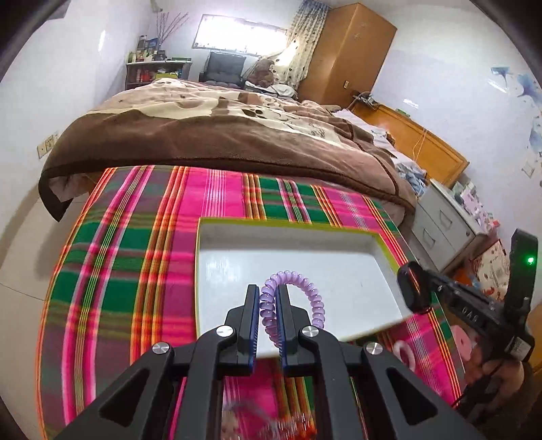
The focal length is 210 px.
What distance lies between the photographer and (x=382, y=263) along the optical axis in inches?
11.90

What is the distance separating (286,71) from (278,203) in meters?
2.756

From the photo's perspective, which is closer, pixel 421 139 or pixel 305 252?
pixel 305 252

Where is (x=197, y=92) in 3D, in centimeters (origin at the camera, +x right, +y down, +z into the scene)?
(-42.2, -85.9, 97.3)

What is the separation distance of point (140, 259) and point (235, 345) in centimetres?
18.4

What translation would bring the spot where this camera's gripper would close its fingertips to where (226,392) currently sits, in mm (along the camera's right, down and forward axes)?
(-36, 99, 9)

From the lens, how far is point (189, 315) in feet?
0.589

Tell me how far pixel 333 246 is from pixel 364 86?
241.0cm

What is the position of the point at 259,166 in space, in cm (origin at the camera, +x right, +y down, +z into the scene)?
(-3.0, -22.6, 64.7)

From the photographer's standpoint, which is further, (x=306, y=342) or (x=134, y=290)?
(x=134, y=290)

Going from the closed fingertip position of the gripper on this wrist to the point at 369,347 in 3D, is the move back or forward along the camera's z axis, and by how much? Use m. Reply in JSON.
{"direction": "back", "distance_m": 0.067}

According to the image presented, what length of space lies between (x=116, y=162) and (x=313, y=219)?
0.587 meters

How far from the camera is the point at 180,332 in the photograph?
16.5 cm

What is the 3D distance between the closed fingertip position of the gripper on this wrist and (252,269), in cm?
10.9

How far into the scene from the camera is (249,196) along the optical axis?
13.10 inches

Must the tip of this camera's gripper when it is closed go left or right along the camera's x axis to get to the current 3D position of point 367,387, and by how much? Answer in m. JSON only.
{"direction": "right", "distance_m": 0.033}

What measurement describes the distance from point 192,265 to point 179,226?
6.2 cm

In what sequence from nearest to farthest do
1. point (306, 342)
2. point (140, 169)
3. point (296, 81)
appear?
point (306, 342), point (140, 169), point (296, 81)

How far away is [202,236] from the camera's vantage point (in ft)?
0.774

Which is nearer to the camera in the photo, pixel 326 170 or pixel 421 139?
pixel 326 170

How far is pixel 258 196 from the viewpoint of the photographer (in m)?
0.340

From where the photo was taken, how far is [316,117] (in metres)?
1.184

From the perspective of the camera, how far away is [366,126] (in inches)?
58.69

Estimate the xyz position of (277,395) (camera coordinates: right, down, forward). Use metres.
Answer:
(0.008, 0.144, 0.148)

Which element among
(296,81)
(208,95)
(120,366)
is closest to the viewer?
(120,366)

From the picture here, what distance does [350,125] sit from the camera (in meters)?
1.210

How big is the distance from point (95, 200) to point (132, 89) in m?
0.970
